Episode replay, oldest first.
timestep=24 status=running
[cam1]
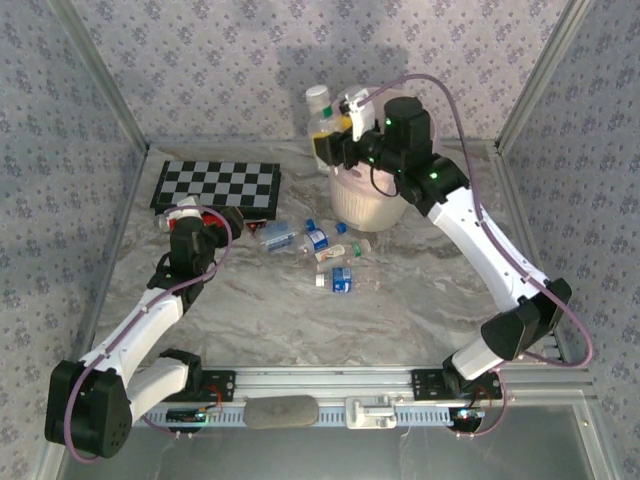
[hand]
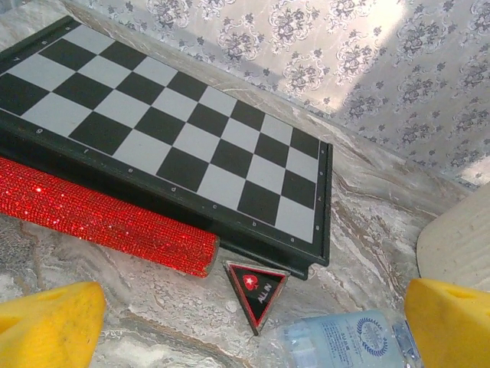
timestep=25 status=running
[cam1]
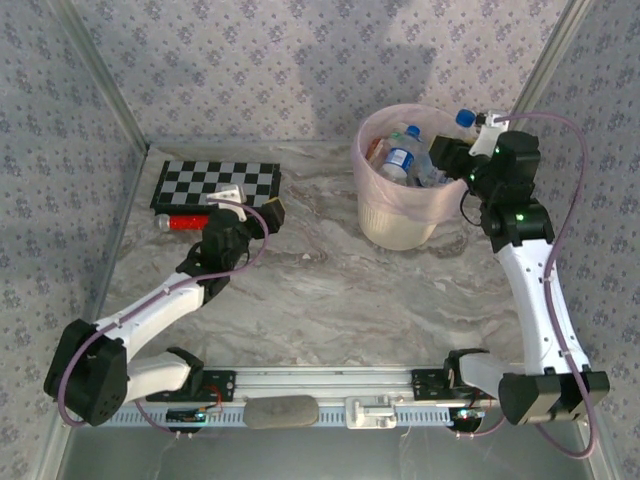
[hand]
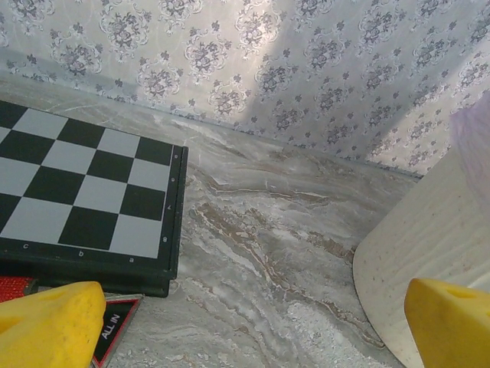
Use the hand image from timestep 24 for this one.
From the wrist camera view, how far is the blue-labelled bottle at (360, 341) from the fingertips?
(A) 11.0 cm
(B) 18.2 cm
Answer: B
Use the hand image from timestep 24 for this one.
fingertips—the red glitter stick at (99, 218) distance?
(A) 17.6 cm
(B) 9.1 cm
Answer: A
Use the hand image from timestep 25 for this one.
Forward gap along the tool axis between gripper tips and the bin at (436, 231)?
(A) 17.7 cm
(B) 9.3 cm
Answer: A
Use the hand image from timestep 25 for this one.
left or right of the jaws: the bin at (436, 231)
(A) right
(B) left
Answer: A
